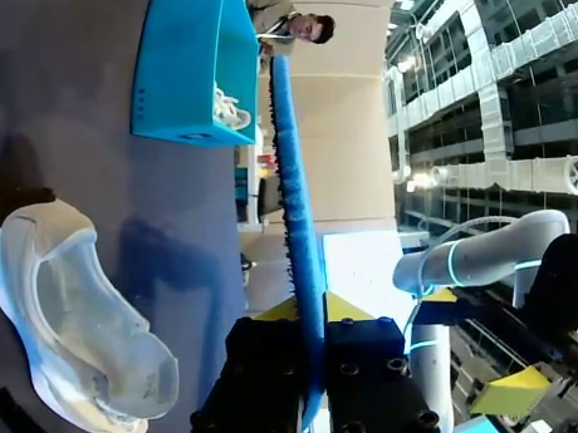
What's the camera's distance to the point at (505, 191) (cm)? No need to be exact. Spell it out.
Three hundred ninety-two centimetres
Determine whether the point at (465, 39) or the point at (212, 270) is closer to the camera.
The point at (212, 270)
Would the point at (410, 118) be farther from the viewpoint than the point at (508, 329)? Answer yes or no.
Yes
Find the real distance, not the image one, between the point at (212, 270) and the point at (465, 39). Use cm. No need to be exact. Spell it out.
Six hundred twenty-seven centimetres
